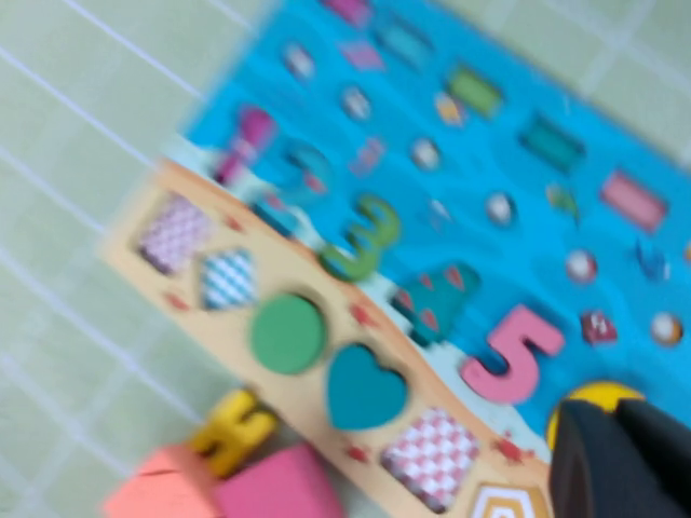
Along the camera's viewing axis, point (176, 406) is 12.0 inches out.
Along the camera's viewing axis, point (296, 501) is 10.0 inches out.
Along the camera's viewing axis, point (622, 180) is 10.9 inches out.
Along the camera's viewing axis, point (367, 40) is 12.1 inches out.
